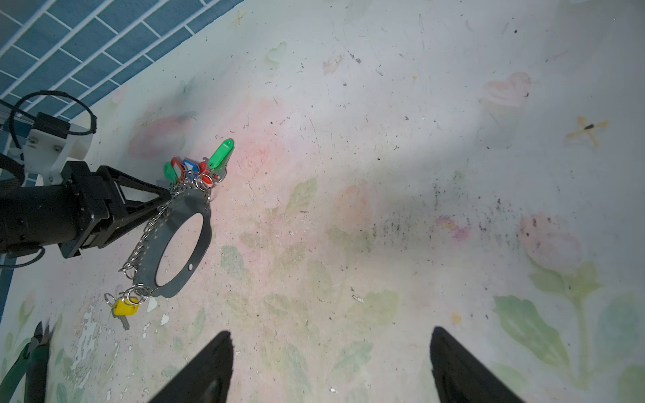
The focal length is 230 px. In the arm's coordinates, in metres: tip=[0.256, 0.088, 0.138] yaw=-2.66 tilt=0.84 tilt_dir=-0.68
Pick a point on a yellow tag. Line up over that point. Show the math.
Yellow tag: at (125, 309)
Spot straight below the gripper: (383, 309)
Gap right in the picture ~ -0.369 m
Gap up in the picture ~ -0.011 m
Picture right, in the arm's axes = (cos(yaw), sin(yaw)) = (cos(-2.66), sin(-2.66)) = (-0.886, -0.463)
Picture up, in the arm's axes = (-sin(yaw), cos(yaw)) = (0.463, -0.886)
Move = gap right * picture right + gap up * picture up = -0.369 * (-0.886, -0.463) + (-0.011) * (0.463, -0.886) = (0.322, 0.181) m
Goal = tip + move = (0.256, 0.088) + (0.322, 0.181) = (0.578, 0.269) m
Distance to move = sqrt(0.322**2 + 0.181**2) = 0.369 m
Already lined up (within 0.02 m)? 0.369 >= 0.02, so no
